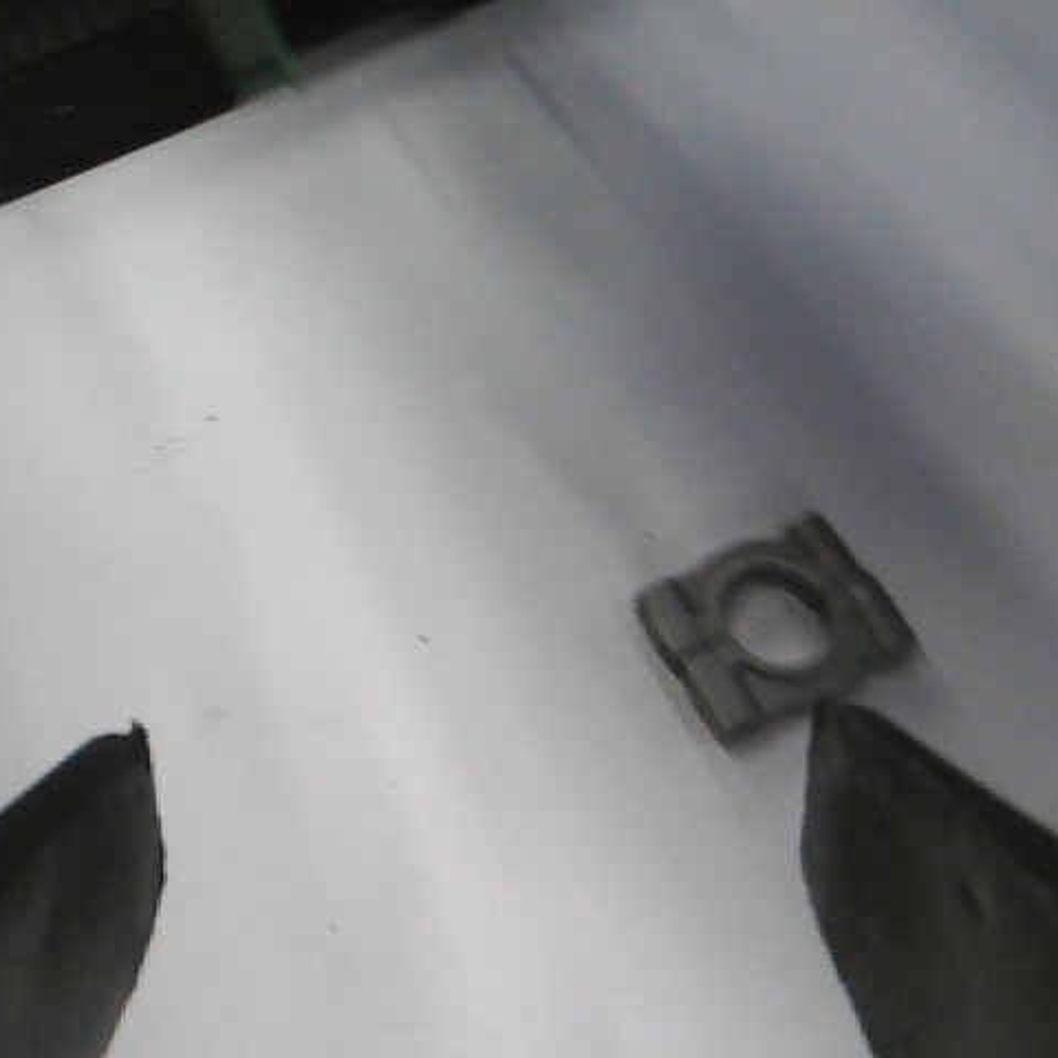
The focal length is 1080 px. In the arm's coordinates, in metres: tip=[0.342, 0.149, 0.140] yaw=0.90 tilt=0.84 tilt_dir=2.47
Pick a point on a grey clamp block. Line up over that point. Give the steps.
Grey clamp block: at (739, 688)
Spot straight below the gripper: (494, 940)
Error right in the picture ≈ 0.058 m
Error up in the picture ≈ 0.051 m
Picture right, in the arm's axes = (cos(yaw), sin(yaw)) = (cos(0.90), sin(0.90)) = (0.622, 0.783)
Picture up, in the arm's axes = (-sin(yaw), cos(yaw)) = (-0.783, 0.622)
Move = error right × picture right + error up × picture up = 0.058 × (0.622, 0.783) + 0.051 × (-0.783, 0.622) = (-0.004, 0.077) m
New position = tip + move = (0.342, 0.149) + (-0.004, 0.077) = (0.338, 0.226) m
Length of the move = √((-0.004)² + 0.077²) = 0.077 m
Lined up before the move (within 0.02 m)? 0.077 ≥ 0.02, so no
